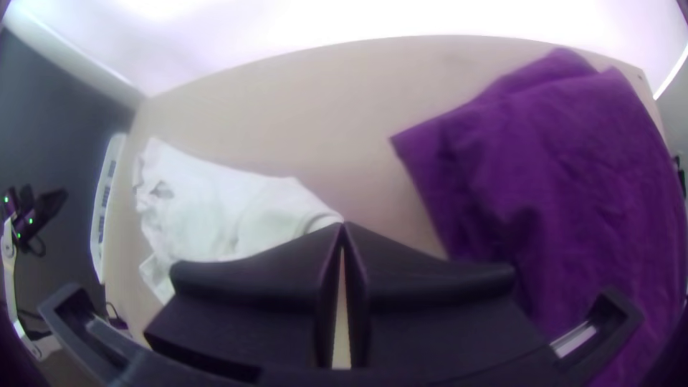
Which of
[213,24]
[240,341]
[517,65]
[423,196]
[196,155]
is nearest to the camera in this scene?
[240,341]

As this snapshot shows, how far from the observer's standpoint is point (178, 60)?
21.65 inches

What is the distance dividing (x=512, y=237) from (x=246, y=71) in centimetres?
40.4

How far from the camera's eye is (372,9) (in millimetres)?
331

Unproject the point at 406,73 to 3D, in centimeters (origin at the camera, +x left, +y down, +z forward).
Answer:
(-6.6, -9.7, 24.5)

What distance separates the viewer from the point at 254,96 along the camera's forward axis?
328 millimetres

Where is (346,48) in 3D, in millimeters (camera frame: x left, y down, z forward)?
(-2, -148, 289)

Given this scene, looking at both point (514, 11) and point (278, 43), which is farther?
point (278, 43)

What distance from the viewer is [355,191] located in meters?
0.23

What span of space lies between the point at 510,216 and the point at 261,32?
0.51 metres

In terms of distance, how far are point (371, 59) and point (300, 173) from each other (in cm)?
15.3

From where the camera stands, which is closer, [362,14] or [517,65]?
[517,65]

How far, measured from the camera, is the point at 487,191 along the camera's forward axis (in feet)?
0.36

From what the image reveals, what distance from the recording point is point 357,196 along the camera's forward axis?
0.23 meters

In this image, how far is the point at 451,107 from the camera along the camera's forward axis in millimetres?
215

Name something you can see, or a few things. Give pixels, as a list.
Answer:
- purple cloth (572, 180)

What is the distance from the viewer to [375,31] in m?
0.37
